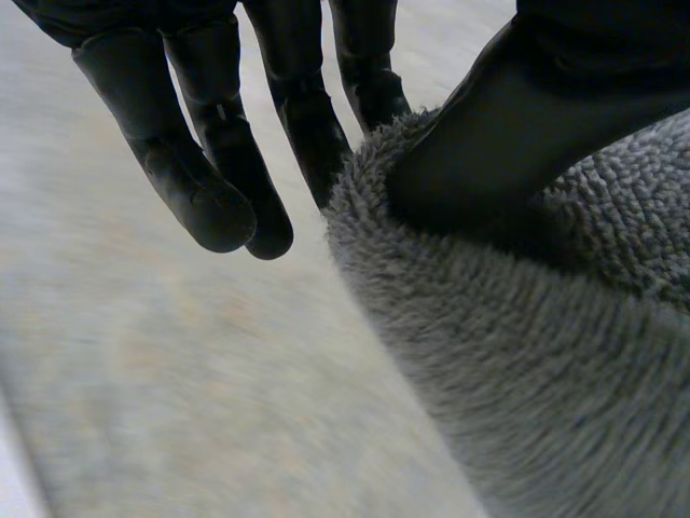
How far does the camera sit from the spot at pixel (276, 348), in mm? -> Depth: 583 mm.
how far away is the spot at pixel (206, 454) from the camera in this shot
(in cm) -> It's roughly 55.8 cm from the lens.
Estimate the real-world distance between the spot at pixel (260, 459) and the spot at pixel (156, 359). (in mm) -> My estimate is 193 mm.
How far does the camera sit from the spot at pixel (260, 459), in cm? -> Somewhere near 56.1 cm.
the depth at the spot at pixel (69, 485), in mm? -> About 539 mm.
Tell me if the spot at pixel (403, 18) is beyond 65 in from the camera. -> No
